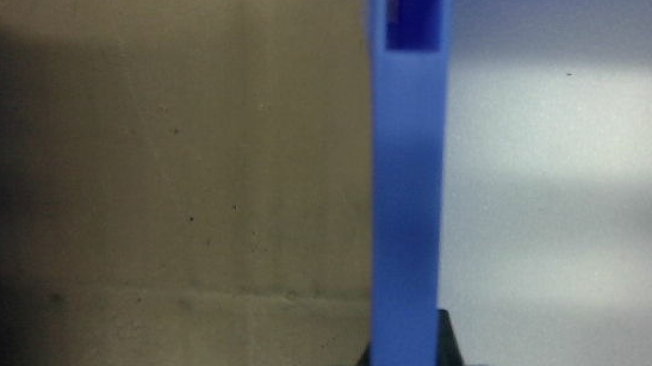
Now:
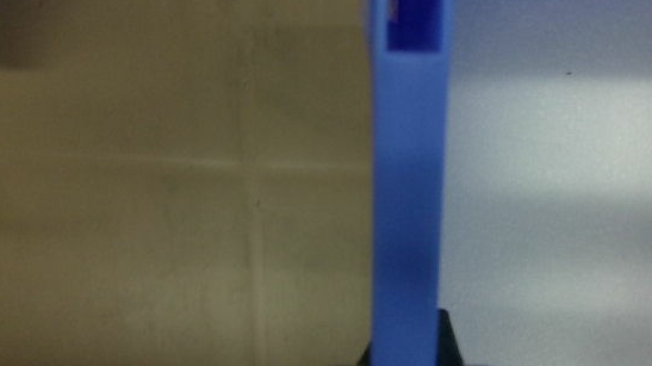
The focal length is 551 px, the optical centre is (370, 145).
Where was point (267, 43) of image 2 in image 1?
out of view
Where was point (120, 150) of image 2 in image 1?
out of view
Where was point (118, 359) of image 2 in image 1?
out of view
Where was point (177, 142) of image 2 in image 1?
out of view
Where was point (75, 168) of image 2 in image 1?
out of view
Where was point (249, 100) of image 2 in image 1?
out of view
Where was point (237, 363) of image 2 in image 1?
out of view
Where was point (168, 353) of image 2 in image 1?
out of view
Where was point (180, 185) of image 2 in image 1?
out of view
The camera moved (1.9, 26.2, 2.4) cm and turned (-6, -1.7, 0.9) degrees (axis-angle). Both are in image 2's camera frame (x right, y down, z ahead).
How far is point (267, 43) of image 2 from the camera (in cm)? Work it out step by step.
Match in image 1: out of view, so can't triangulate
Depth: about 29.8 cm
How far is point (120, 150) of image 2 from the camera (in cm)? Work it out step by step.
Match in image 1: out of view, so can't triangulate
Depth: about 32.3 cm
